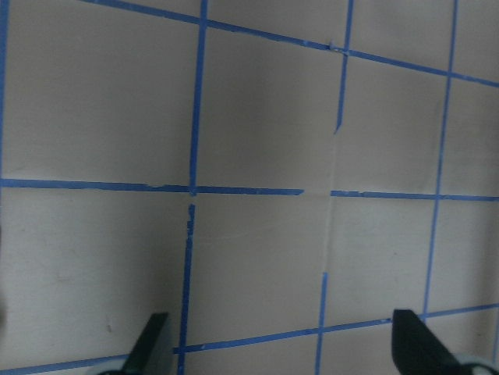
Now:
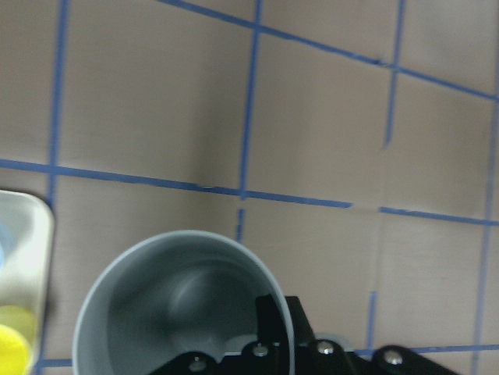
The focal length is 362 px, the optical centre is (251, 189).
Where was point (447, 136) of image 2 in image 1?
[398, 117]
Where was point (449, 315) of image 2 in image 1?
[400, 286]
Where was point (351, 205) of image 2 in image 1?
[302, 191]
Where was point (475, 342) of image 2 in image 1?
[423, 311]
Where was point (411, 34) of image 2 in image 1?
[360, 15]
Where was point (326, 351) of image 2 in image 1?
on the gripper
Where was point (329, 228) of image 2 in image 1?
[282, 216]
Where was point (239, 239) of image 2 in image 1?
[191, 234]
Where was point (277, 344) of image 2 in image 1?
on the gripper
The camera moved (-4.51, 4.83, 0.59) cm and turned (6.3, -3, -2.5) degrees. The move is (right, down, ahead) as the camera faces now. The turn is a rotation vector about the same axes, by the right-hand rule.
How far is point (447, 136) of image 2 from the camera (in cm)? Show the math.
Match in image 1: (398, 117)
Lens distortion: small
Without the rotation = (398, 117) rotated by (-6.3, 3, 2.5) degrees = (420, 163)
Shift in x = 420 - 447 = -27 px
Pixels from centre = 420 - 251 = 169 px
Depth = (focal length * move right - pixels from centre * move ahead) / shift = (362 * (-4.51) - 169 * 0.59) / (-27) = (-1632.62 - 99.71) / (-27) = -1732.33 / (-27) = 64.2 cm
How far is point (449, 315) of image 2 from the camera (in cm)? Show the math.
Match in image 1: (400, 286)
Lens distortion: small
Without the rotation = (400, 286) rotated by (-6.3, 3, 2.5) degrees = (423, 340)
Shift in x = 423 - 449 = -26 px
Pixels from centre = 423 - 251 = 172 px
Depth = (focal length * move right - pixels from centre * move ahead) / shift = (362 * (-4.51) - 172 * 0.59) / (-26) = (-1632.62 - 101.48) / (-26) = -1734.1 / (-26) = 66.7 cm
